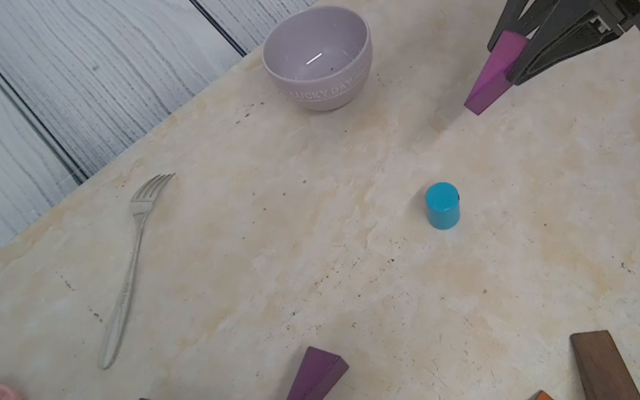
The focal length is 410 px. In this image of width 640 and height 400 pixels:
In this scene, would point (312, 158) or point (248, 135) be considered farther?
point (248, 135)

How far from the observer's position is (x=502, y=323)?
29.3 centimetres

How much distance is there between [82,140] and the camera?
0.530 metres

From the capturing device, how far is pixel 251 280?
0.379m

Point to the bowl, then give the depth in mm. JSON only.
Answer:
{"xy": [317, 90], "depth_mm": 419}

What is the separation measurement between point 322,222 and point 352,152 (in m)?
0.080

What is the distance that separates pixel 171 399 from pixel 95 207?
22.1 centimetres

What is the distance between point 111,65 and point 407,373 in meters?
0.444

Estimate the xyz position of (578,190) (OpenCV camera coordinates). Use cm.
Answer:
(23.0, -0.8, 33.1)

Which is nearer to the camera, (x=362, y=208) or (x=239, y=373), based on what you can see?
(x=239, y=373)

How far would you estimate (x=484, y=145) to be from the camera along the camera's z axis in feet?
1.262

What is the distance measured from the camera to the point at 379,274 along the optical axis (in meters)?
0.345

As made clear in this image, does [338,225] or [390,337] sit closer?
[390,337]

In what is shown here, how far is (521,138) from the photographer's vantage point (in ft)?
1.237

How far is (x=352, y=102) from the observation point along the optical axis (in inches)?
18.27

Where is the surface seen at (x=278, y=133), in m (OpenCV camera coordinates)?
(-0.038, -0.065, 0.467)

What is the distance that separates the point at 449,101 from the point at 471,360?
0.255 m

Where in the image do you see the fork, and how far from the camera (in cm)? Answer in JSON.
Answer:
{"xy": [122, 309], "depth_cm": 40.0}

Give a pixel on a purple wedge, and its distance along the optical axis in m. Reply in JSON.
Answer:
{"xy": [489, 87], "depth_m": 0.296}

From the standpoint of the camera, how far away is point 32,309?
1.413ft
